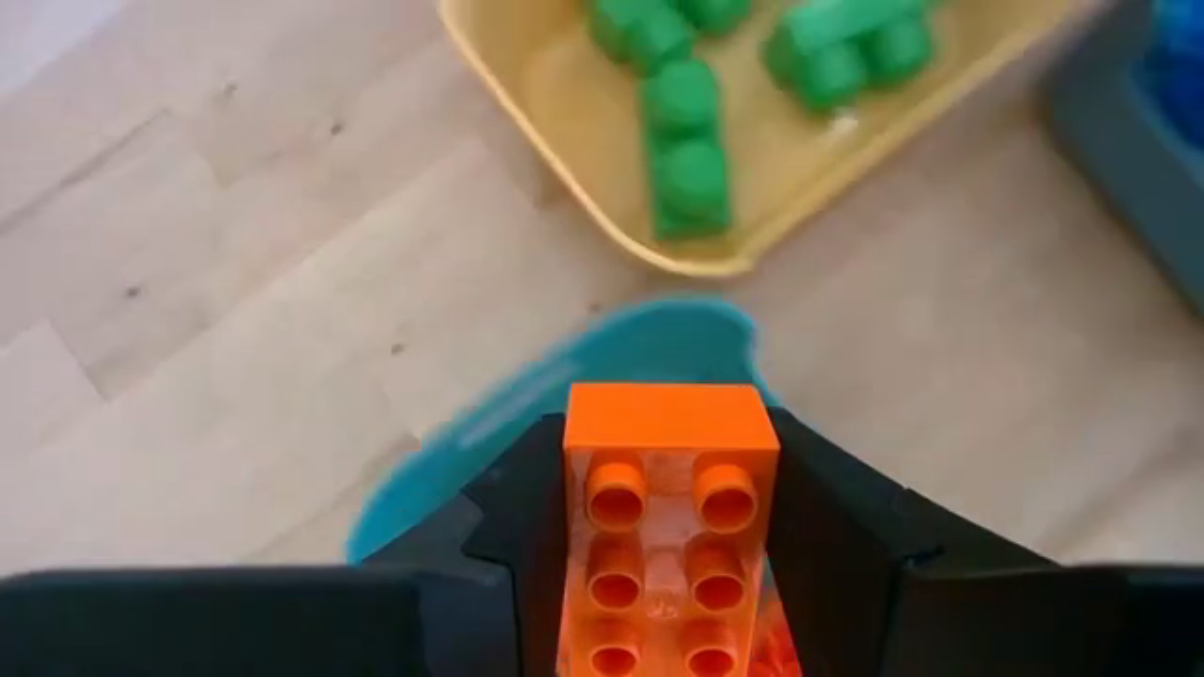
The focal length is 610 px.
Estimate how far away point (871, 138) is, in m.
0.27
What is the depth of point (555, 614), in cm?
8.6
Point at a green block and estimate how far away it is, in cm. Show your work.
Pixel: (680, 93)
Opposite edges: (676, 60), (684, 135)
Size in the image = √((684 − 676)² + (135 − 60)²) = 75 px
Actual size ≈ 2.8 cm
Distance from the camera = focal length × actual size ÷ size in the image = 610 × 2.8 ÷ 75 = 22.8 cm
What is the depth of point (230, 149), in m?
0.27
